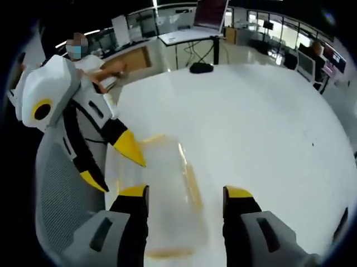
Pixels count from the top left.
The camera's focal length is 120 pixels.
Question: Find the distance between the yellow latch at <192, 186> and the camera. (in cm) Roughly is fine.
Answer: ~20 centimeters

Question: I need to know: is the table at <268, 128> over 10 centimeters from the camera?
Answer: yes

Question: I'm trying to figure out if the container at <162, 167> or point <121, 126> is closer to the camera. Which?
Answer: point <121, 126>

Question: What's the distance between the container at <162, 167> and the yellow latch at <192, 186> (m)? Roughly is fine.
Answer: ~0.07 meters

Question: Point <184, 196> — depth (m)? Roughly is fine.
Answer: ~0.19 meters

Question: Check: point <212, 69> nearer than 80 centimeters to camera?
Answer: yes

